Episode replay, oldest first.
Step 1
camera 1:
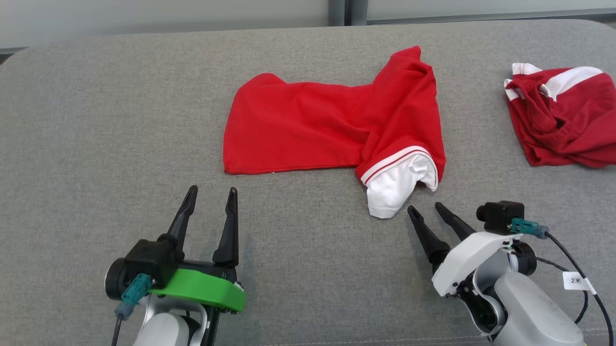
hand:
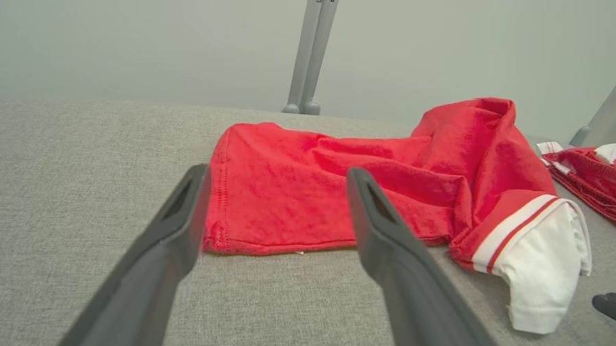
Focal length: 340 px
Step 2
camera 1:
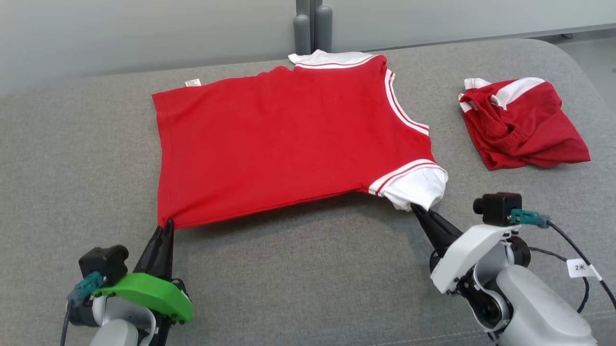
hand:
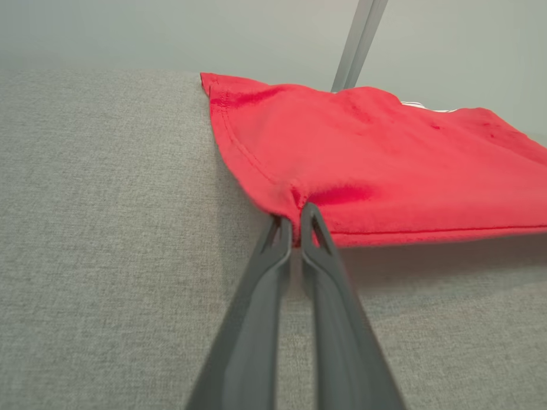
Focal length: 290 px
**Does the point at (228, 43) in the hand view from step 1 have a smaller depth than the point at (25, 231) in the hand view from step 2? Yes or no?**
no

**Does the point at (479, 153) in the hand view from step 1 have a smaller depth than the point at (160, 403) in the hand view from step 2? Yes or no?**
no

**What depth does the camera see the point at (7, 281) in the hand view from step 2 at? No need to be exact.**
about 14 cm

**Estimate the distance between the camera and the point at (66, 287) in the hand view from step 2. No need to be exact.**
about 15 cm

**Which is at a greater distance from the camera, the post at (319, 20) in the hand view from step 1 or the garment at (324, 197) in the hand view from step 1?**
the post

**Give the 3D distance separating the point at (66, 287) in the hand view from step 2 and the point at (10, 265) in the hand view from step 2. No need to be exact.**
about 3 cm

